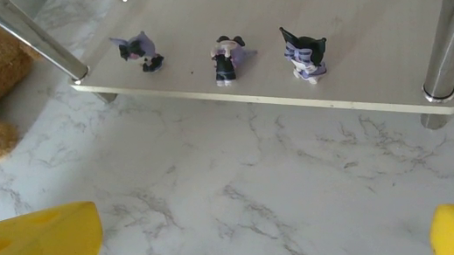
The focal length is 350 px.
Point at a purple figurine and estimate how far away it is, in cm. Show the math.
Pixel: (137, 48)
Edge pixels: (125, 60), (152, 41)
Apparent size = √((152 − 125)² + (60 − 41)²) = 33 px
Actual size ≈ 4.0 cm
Depth = focal length × actual size / apparent size = 350 × 4.0 / 33 = 42.4 cm
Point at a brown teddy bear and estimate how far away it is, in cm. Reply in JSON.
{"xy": [7, 58], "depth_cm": 57.3}
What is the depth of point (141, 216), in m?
0.420
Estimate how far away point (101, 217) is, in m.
0.434
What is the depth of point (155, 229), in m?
0.406
